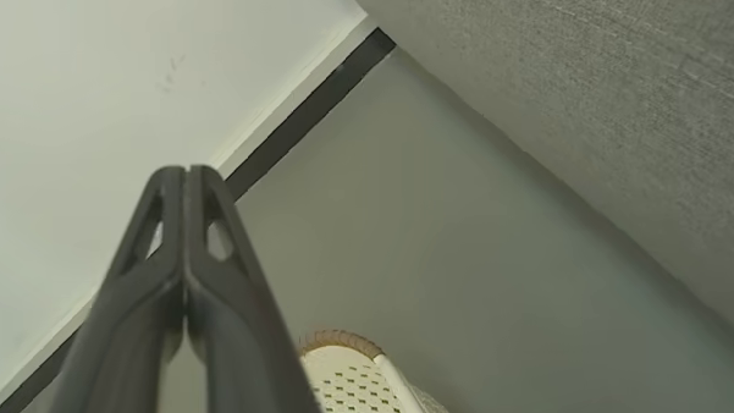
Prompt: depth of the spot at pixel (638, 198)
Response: Estimated at 279 mm.

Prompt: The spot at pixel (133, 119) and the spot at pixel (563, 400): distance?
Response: approx 501 mm

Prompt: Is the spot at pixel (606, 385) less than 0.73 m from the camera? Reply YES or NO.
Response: YES

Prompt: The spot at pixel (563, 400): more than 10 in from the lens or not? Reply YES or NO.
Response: YES

